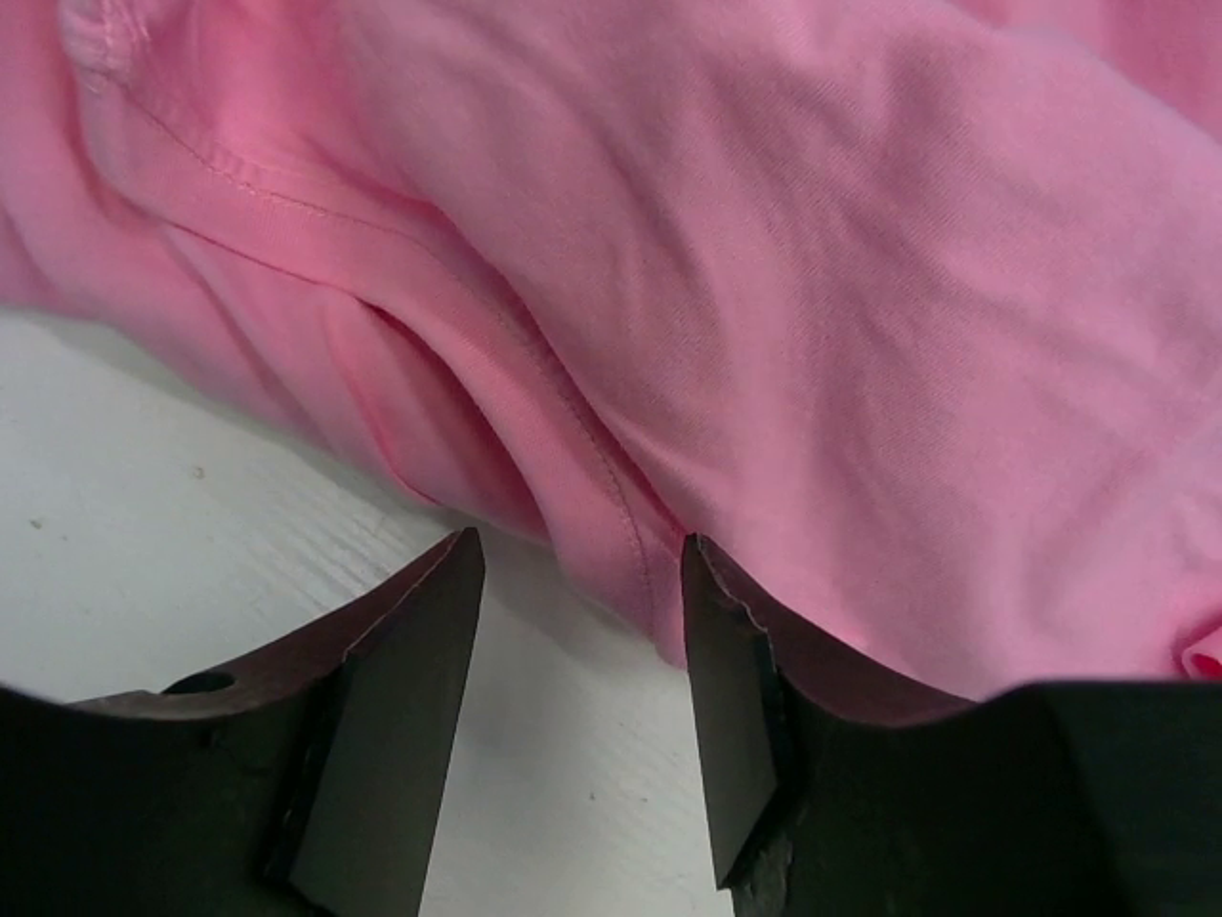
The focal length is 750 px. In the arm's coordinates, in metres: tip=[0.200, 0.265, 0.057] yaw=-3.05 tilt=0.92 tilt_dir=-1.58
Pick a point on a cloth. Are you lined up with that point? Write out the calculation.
Cloth: pixel (837, 287)
Where the gripper would land if it went straight down: (577, 550)
Offset right in the picture ≈ 0.038 m
Offset up in the picture ≈ 0.046 m
Picture right, in the arm's axes = (cos(yaw), sin(yaw)) = (cos(-3.05), sin(-3.05)) = (-0.996, -0.091)
Picture up, in the arm's axes = (-sin(yaw), cos(yaw)) = (0.091, -0.996)
Move = offset right × picture right + offset up × picture up = 0.038 × (-0.996, -0.091) + 0.046 × (0.091, -0.996) = (-0.034, -0.049) m
New position = tip + move = (0.200, 0.265) + (-0.034, -0.049) = (0.166, 0.216) m
Length of the move = √((-0.034)² + (-0.049)²) = 0.060 m
Lined up (within 0.02 m)? 0.060 ≥ 0.02, so no
